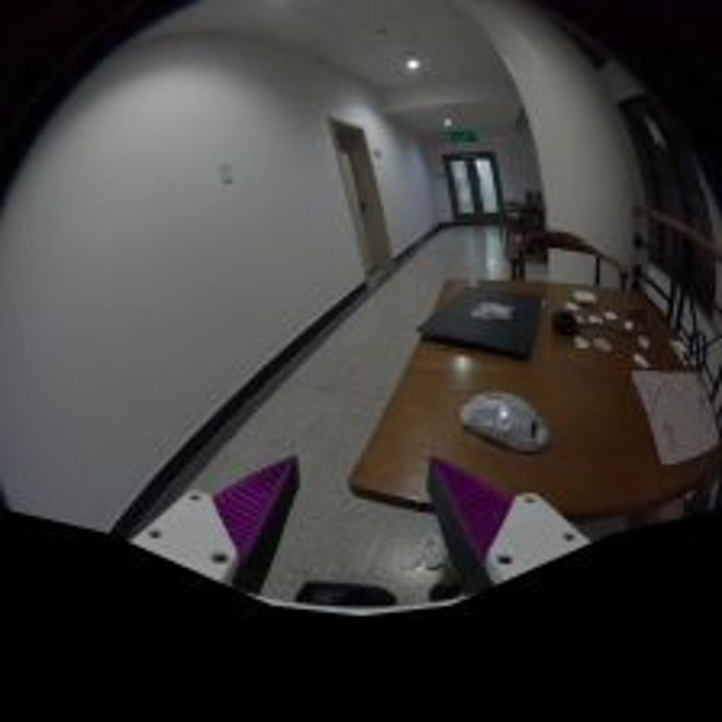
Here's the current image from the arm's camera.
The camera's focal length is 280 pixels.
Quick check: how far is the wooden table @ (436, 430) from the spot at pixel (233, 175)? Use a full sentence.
Measured in 3D, the distance from the wooden table @ (436, 430) to the spot at pixel (233, 175) is 1.97 meters.

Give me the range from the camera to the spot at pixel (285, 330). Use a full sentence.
The spot at pixel (285, 330) appears at a camera distance of 2.13 meters.

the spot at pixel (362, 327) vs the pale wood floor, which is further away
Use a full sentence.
I can't see the pale wood floor here.

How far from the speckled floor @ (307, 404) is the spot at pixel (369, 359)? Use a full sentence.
The 3D distance between the spot at pixel (369, 359) and the speckled floor @ (307, 404) comes to 0.57 meters.

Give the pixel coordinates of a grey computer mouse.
(504, 417)

